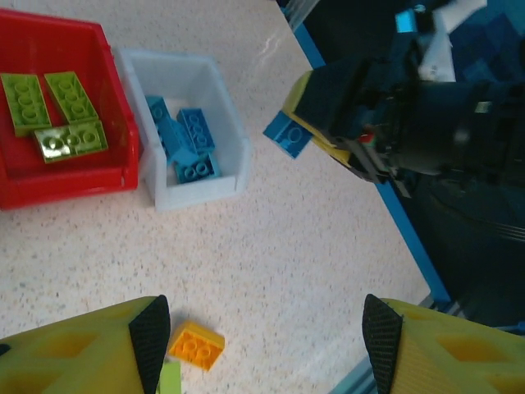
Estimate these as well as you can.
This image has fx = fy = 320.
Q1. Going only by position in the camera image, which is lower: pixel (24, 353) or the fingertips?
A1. Pixel (24, 353)

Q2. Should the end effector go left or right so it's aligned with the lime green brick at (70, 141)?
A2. Left

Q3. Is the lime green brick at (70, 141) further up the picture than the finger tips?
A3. Yes

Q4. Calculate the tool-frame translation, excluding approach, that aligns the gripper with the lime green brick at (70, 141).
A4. 208 mm left and 27 mm down

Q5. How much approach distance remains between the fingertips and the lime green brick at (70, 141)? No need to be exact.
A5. 251 mm

